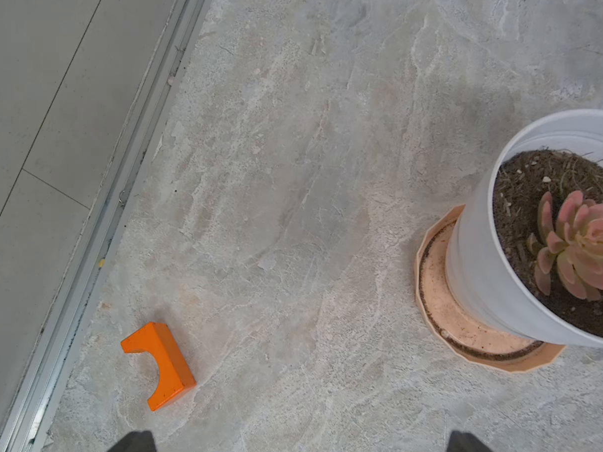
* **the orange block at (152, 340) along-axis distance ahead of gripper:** 5.8 inches
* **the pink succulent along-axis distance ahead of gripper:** 4.6 inches
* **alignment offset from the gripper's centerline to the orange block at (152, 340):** Left by 4.7 inches / down by 3.5 inches
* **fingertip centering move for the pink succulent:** Right by 6.6 inches / up by 0.1 inches
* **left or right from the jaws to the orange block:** Left
